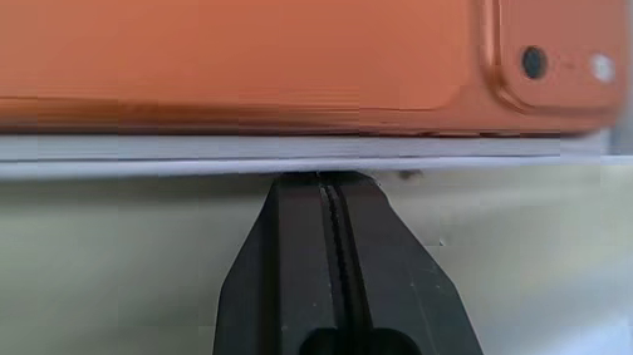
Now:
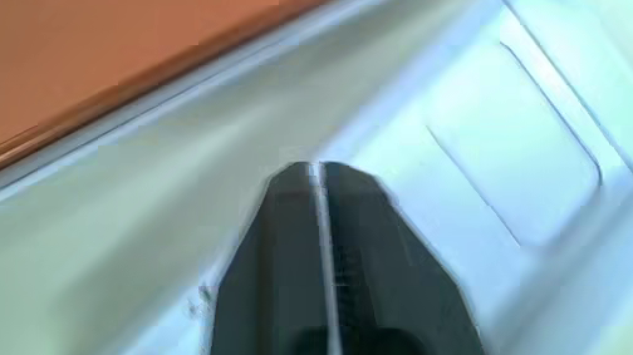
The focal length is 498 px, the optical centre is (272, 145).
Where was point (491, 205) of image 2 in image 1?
out of view
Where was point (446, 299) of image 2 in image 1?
on the gripper
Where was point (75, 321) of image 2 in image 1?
out of view
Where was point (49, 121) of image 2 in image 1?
moved
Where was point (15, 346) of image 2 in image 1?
out of view
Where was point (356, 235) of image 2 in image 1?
on the gripper
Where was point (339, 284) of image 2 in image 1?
on the gripper
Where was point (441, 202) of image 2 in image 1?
out of view
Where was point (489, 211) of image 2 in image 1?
out of view
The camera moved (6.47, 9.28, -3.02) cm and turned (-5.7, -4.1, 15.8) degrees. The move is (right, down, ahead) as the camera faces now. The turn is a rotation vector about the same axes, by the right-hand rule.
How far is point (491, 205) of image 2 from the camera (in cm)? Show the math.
Same point in image 1: out of view, so can't triangulate
Depth ≈ 17.1 cm
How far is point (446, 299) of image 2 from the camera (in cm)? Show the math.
Same point in image 1: it moves with the camera, so can't triangulate
Depth ≈ 6.4 cm
